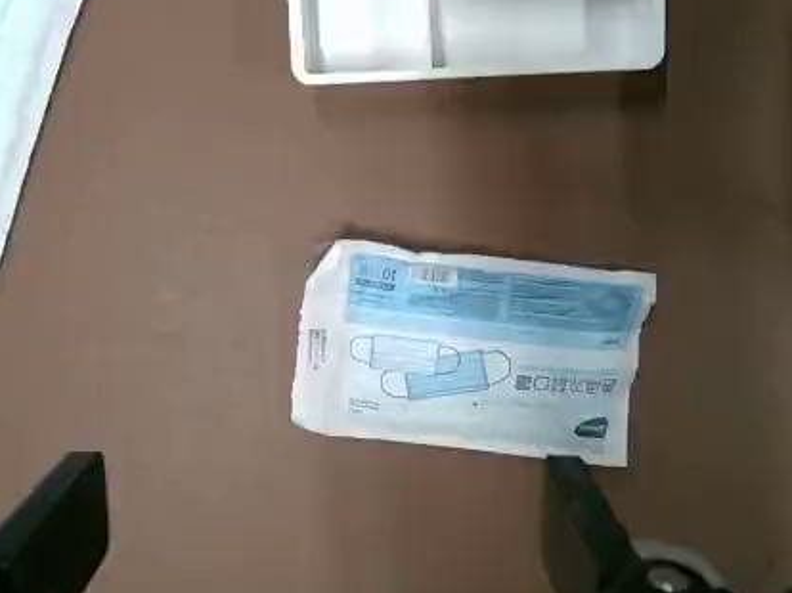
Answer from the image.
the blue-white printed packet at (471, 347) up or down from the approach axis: down
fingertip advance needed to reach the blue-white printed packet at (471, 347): 0.354 m
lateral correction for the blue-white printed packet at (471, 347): right
